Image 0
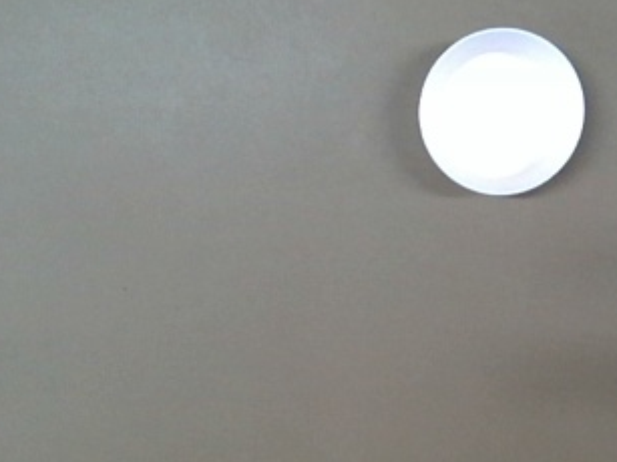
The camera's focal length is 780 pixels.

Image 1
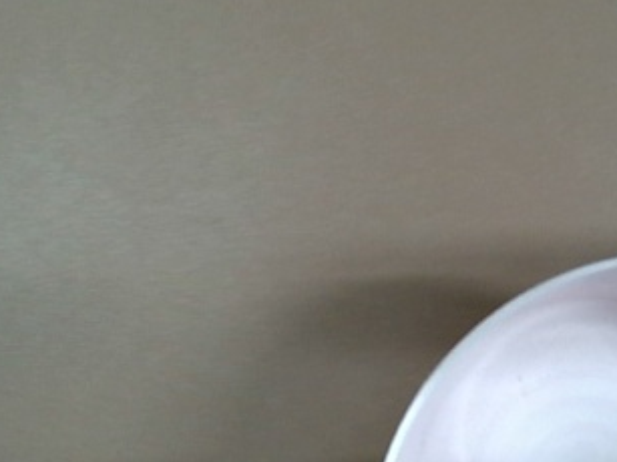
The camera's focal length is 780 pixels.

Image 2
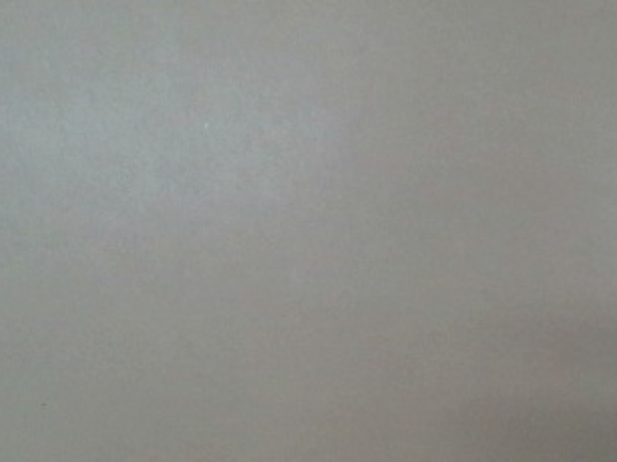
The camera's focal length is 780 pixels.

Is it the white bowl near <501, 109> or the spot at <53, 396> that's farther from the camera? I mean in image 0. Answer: The spot at <53, 396>, by depth.
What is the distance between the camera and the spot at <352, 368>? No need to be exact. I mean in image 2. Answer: 61 cm from the camera.
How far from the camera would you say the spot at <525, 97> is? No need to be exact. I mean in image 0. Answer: 59 cm.
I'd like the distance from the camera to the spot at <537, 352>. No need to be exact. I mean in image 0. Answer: Depth: 61 cm.
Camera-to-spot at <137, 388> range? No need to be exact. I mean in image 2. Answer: It's roughly 64 cm from the lens.
